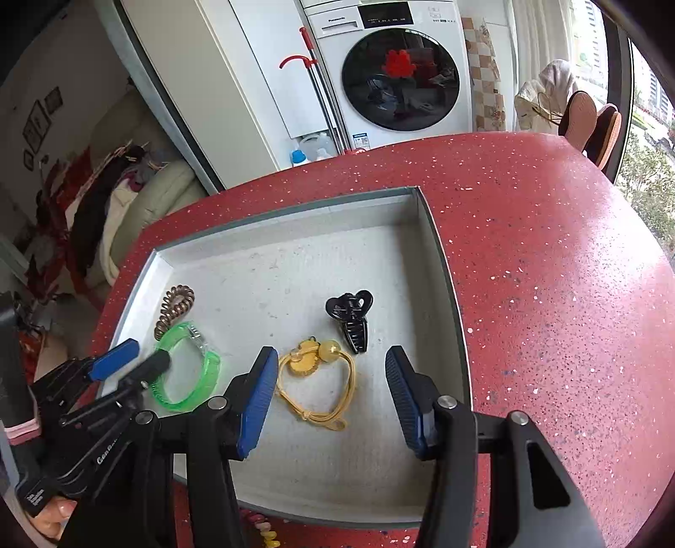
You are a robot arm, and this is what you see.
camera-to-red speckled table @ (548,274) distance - 14.3 centimeters
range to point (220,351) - 18.4 centimeters
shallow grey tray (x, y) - (438,252)
